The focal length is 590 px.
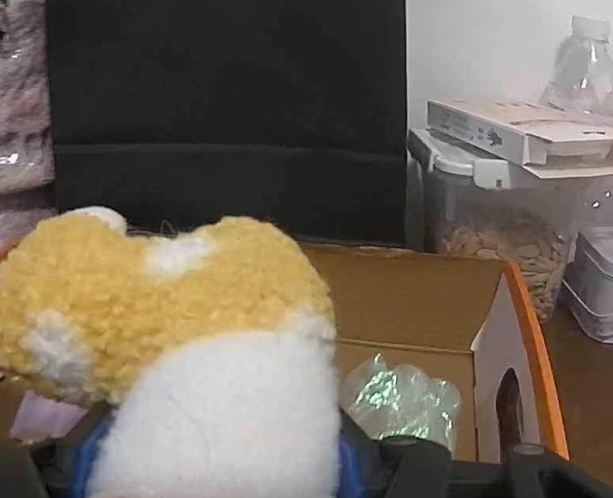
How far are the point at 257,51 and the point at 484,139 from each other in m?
0.158

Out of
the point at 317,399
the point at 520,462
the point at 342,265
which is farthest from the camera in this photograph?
the point at 342,265

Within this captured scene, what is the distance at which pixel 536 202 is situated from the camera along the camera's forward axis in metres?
0.370

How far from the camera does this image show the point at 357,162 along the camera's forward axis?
1.229ft

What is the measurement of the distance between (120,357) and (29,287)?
0.107 feet

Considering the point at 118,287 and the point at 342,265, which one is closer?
the point at 118,287

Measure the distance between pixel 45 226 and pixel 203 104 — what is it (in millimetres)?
244

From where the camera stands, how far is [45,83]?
1.295 feet

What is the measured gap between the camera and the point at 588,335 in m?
0.399

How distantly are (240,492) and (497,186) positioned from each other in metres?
0.303

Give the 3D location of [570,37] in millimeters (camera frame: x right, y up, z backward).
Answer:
(224, 174, -427)

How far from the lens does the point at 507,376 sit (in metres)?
0.286

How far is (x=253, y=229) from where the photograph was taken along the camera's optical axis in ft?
0.490

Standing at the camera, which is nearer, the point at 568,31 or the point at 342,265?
the point at 342,265

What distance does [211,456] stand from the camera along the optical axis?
99mm

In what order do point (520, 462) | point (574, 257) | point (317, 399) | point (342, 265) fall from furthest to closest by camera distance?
point (574, 257) → point (342, 265) → point (317, 399) → point (520, 462)

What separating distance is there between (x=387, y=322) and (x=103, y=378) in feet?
0.880

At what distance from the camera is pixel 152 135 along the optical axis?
15.40 inches

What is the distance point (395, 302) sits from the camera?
1.213ft

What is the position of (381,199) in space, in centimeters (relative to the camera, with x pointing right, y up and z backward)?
(4.9, 3.2, -38.0)

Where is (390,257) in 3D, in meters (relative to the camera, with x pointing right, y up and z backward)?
(0.051, -0.005, -0.357)

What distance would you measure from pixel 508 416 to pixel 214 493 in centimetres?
21.1

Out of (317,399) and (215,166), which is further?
(215,166)
